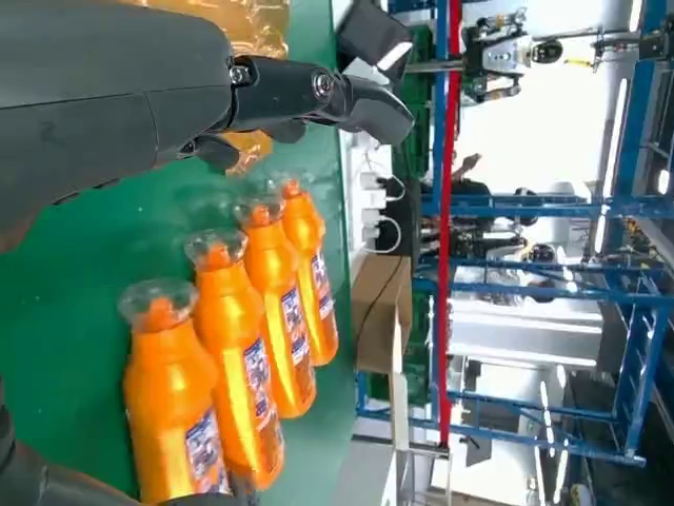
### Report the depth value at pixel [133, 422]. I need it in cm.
38.0

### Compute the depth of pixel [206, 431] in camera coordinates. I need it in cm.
40.1

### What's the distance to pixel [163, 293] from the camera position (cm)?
38.4

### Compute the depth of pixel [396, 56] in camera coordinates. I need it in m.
0.968

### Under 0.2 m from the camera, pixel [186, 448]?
Nope

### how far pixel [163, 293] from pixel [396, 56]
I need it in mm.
789

